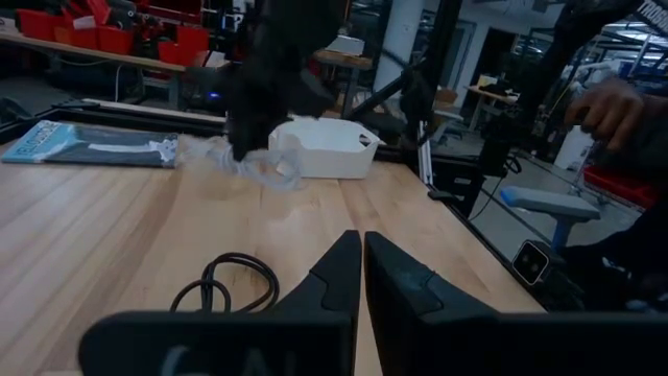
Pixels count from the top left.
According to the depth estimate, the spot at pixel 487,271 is 445 millimetres from the camera.
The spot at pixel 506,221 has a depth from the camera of 2824 millimetres.
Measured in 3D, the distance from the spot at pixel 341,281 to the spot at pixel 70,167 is 561 millimetres.
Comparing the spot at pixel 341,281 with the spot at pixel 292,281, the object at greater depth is the spot at pixel 292,281.
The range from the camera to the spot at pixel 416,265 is 79 millimetres.
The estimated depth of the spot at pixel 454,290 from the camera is 67 millimetres.
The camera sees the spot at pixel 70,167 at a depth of 478 millimetres.
